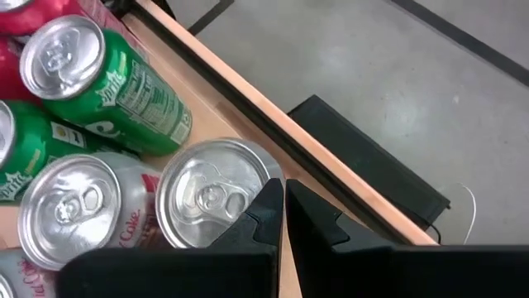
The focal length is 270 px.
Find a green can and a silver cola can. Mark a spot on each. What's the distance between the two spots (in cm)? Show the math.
Green can: at (85, 71), depth: about 14.8 cm
Silver cola can: at (217, 174), depth: about 12.0 cm
Offset in the image plane: about 9.5 cm
Depth offset = 14.8 - 12.0 = 2.8 cm
Straight-line distance = sqrt(offset in the image plane^2 + depth offset^2) = sqrt(9.5^2 + 2.8^2) = 9.9 cm
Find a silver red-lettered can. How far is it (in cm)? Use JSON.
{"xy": [26, 281], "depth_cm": 12.8}
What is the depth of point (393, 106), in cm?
126.6
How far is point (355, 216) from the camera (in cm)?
35.9
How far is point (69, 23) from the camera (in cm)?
15.9
